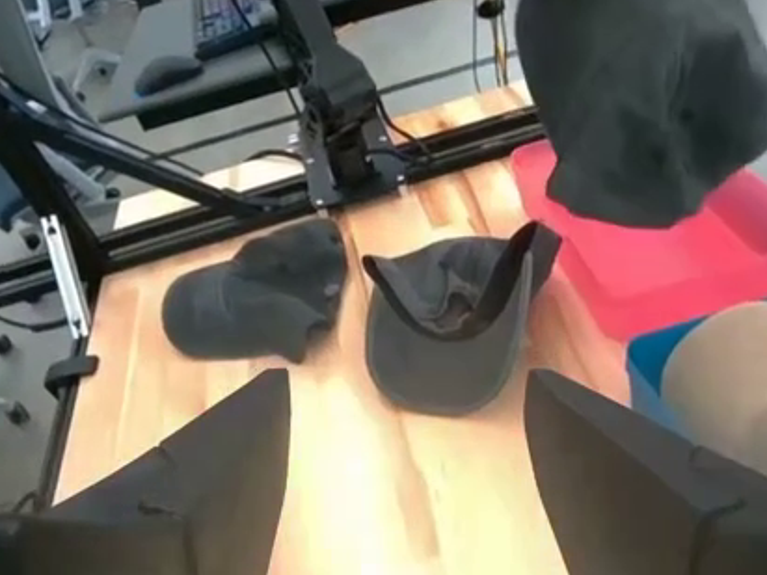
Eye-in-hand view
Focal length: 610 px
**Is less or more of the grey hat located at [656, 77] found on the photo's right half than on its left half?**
more

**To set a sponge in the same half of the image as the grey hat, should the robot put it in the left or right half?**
right

